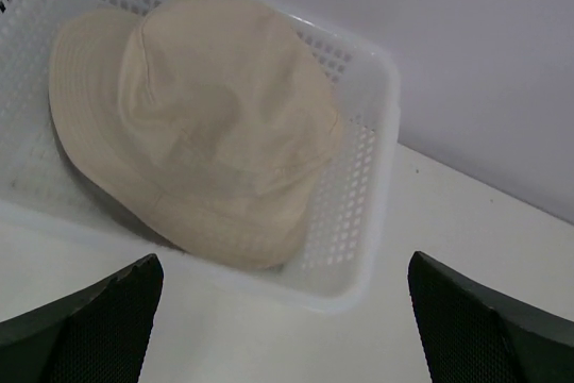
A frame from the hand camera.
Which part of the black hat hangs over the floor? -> The hat is beige rather than black, and it lies inside the basket.
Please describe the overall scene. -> A beige fabric hat with a brim rests in a white plastic basket with perforated sides. The basket stands on a pale, plain surface beside a light-coloured vertical surface. Two dark, textured gripper fingers enter the view from the lower corners.
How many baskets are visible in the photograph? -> One basket.
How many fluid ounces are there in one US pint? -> 16 US fluid ounces.
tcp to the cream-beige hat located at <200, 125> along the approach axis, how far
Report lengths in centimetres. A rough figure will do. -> 14 cm
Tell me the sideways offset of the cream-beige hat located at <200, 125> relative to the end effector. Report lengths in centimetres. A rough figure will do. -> 6 cm to the left
